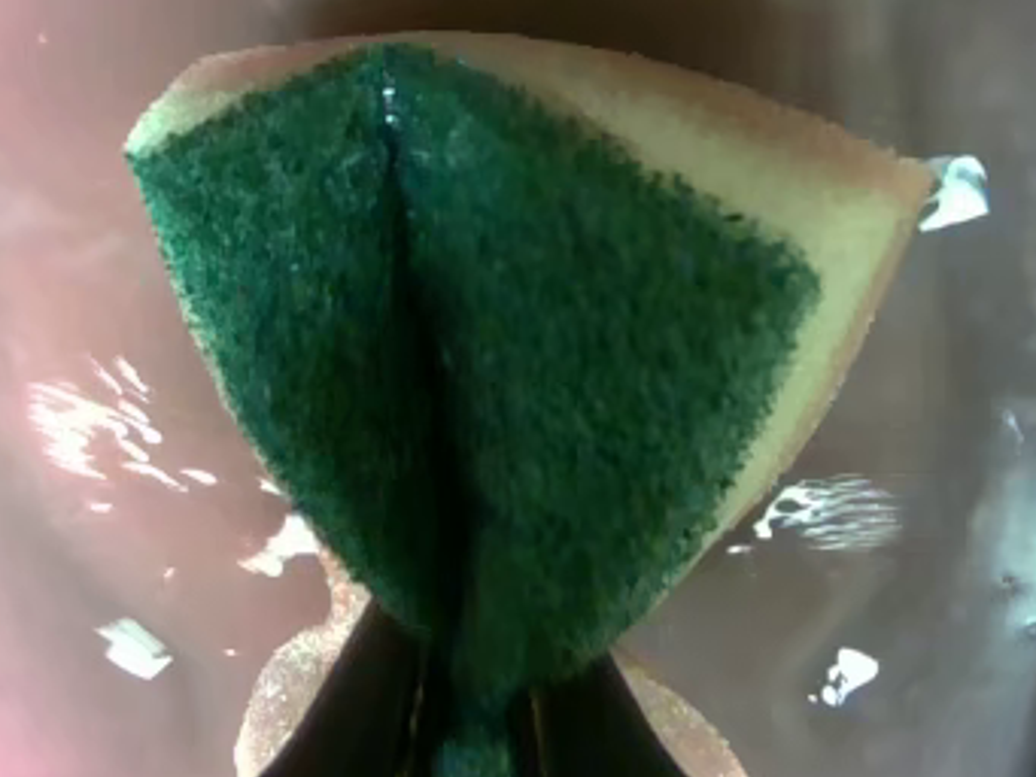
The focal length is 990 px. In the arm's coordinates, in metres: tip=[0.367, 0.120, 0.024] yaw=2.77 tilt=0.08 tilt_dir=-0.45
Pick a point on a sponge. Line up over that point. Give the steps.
Sponge: pixel (530, 253)
Spot straight below the gripper: (490, 441)
Error right in the image: about 0.006 m
Error up in the image: about 0.043 m
Image right, in the arm's axes = (cos(yaw), sin(yaw)) = (cos(2.77), sin(2.77)) = (-0.932, 0.363)
Image up, in the arm's axes = (-sin(yaw), cos(yaw)) = (-0.363, -0.932)
Move = error right * image right + error up * image up = 0.006 * (-0.932, 0.363) + 0.043 * (-0.363, -0.932) = (-0.021, -0.038) m
Goal = tip + move = (0.367, 0.120) + (-0.021, -0.038) = (0.346, 0.082) m
Length of the move = sqrt((-0.021)^2 + (-0.038)^2) = 0.043 m
Already lined up (within 0.02 m)? 0.043 >= 0.02, so no
